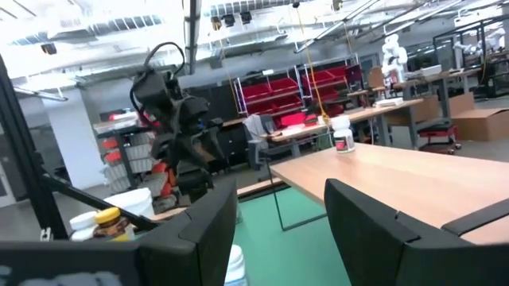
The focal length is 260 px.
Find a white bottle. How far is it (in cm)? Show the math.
Position in the image: (83, 225)
Edge pixels: (71, 227), (96, 225)
Apparent span = √((96 − 71)² + (227 − 225)²) = 25 px
Actual span ≈ 5.5 cm
Depth = focal length × actual span ÷ apparent span = 260 × 5.5 ÷ 25 = 57.2 cm
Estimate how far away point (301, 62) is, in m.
4.744
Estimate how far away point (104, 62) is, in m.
4.112
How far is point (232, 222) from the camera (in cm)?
9.4
